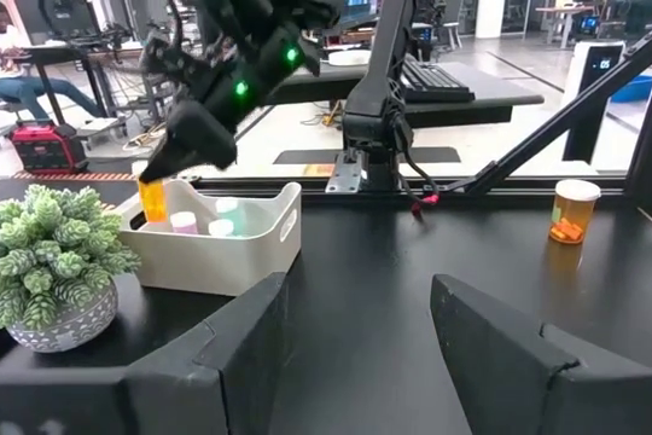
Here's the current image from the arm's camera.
[request] 10 cm forward along the gripper axis — would that still leave it short of the speckled grey pot at x=52, y=331? Reply YES or NO.
[reply] YES
[request] How far does the speckled grey pot at x=52, y=331 sit to either side of the jaws? Reply in plain English.
[reply] Roughly 25.1 cm left.
[request] Which one, up or down in the camera frame, makes the tool point straight at the speckled grey pot at x=52, y=331? Reply in plain English.
[reply] I'd say down.
